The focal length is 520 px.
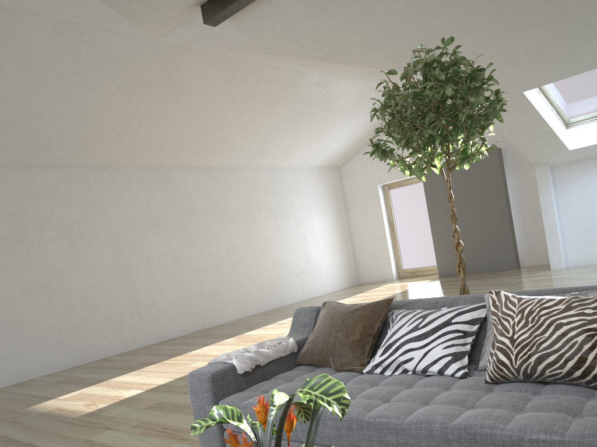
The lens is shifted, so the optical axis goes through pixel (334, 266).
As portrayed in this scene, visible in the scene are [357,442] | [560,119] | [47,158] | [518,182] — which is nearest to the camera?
[357,442]

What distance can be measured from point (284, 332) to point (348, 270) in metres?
5.20

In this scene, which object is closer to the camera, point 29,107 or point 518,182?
point 29,107

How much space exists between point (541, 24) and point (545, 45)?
0.35 metres

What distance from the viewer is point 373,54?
5.90m

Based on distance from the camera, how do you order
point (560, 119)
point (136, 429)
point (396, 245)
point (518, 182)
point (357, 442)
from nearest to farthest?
point (357, 442), point (136, 429), point (560, 119), point (518, 182), point (396, 245)

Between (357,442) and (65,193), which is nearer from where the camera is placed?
(357,442)

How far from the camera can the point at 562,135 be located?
758cm

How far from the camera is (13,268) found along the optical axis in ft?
21.8

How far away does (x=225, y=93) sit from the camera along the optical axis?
7424mm

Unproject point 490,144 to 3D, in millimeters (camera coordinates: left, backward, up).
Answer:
(-2947, -9759, 2311)

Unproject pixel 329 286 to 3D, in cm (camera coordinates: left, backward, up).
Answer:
(10, -1136, -45)

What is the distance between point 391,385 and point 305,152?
876 centimetres

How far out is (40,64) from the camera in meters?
5.48

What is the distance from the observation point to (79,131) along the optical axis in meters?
6.73

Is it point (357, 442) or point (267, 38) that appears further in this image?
point (267, 38)

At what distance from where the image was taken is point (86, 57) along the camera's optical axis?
568 centimetres

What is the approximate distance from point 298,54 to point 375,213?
593 centimetres

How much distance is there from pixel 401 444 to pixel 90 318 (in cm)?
665

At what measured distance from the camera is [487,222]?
9.69 meters

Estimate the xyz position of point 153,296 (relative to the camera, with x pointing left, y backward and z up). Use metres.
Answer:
(2.83, -8.10, -0.47)

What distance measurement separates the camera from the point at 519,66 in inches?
234

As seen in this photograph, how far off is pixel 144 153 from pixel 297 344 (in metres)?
6.07
